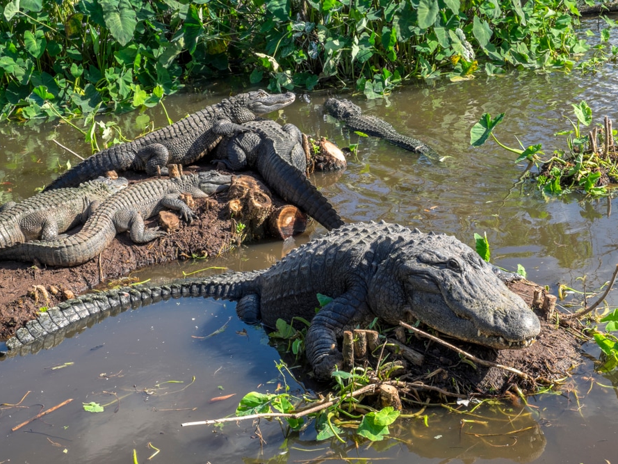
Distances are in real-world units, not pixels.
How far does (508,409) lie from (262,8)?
9575mm

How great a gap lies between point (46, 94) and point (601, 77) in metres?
8.69

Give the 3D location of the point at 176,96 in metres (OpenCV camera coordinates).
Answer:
(-2.46, -2.52, 11.55)

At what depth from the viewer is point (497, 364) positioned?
138 inches

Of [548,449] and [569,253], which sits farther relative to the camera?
[569,253]

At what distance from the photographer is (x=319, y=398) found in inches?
146

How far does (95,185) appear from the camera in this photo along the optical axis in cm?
698

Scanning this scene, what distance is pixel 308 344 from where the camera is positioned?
401 centimetres

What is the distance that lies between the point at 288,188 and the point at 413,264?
2.98 m

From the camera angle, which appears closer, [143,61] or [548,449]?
[548,449]

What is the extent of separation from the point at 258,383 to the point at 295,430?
545 millimetres

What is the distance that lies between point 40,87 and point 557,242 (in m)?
7.34

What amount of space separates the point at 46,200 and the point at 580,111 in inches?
221

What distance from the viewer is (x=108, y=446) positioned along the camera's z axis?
3.55 m

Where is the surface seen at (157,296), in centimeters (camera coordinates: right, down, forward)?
(-127, 53, 519)

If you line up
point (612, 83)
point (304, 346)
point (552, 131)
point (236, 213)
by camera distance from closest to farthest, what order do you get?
point (304, 346)
point (236, 213)
point (552, 131)
point (612, 83)

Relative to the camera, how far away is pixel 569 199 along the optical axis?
6474 millimetres

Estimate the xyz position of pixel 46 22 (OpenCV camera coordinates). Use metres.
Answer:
(-4.30, -3.44, 10.18)

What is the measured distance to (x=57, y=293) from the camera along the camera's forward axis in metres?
5.36

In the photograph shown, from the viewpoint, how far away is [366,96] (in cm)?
1047

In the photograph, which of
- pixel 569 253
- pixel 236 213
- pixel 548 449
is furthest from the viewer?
pixel 236 213

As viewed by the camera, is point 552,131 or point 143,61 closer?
point 552,131

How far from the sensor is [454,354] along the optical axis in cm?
372
